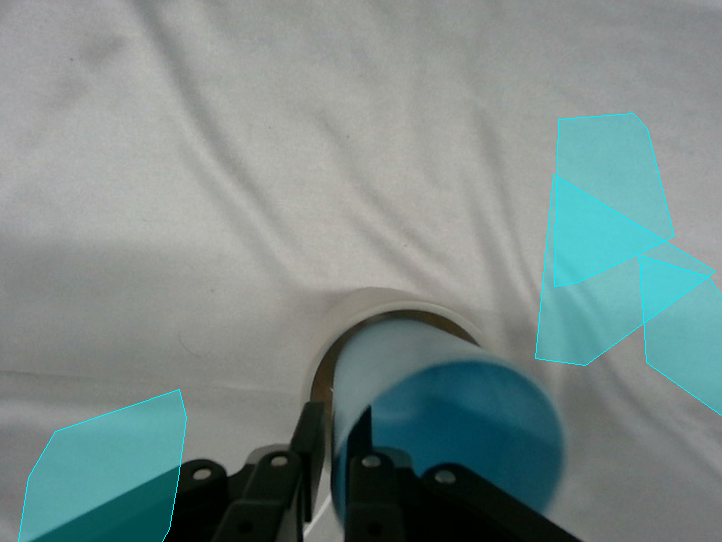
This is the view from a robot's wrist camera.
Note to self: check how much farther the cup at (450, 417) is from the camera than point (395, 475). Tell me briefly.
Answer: Approximately 8 cm.
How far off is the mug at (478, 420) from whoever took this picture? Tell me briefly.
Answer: 18 cm from the camera.
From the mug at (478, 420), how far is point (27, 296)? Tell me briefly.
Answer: About 26 cm, straight-line.
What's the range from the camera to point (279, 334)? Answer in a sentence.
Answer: The depth is 27 cm.
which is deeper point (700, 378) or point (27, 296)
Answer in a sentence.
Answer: The farther one is point (700, 378).
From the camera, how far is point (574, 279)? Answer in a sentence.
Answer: Its depth is about 29 cm.
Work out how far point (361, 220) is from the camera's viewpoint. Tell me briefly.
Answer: Approximately 27 cm.
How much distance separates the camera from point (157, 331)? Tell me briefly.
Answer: 26 cm.
